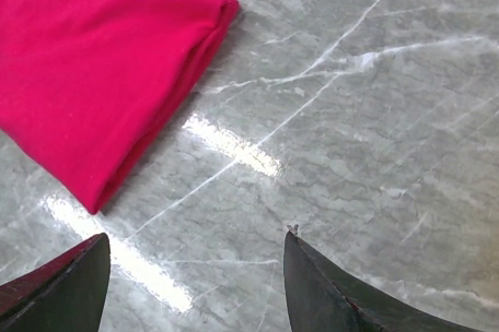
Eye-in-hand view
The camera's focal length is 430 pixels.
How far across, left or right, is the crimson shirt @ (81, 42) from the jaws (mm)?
110mm left
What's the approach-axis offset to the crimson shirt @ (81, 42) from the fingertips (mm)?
around 261mm
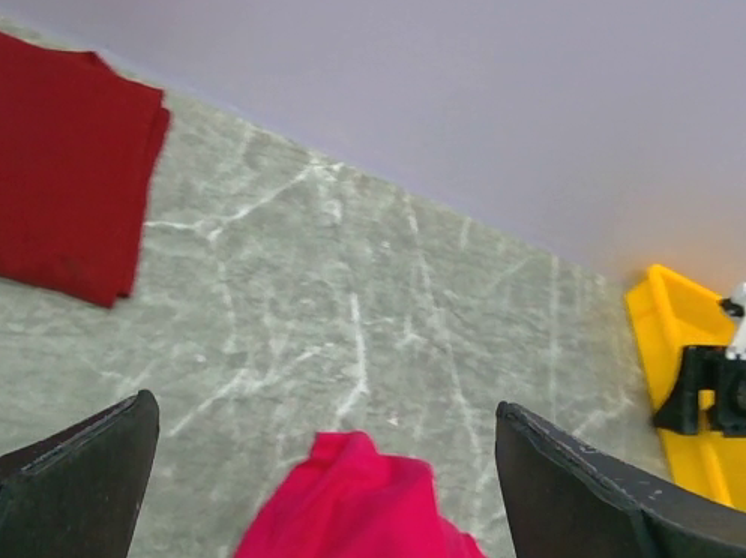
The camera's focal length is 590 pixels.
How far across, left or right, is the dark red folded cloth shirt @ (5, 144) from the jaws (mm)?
242mm left
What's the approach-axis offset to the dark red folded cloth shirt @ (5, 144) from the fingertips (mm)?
around 289mm
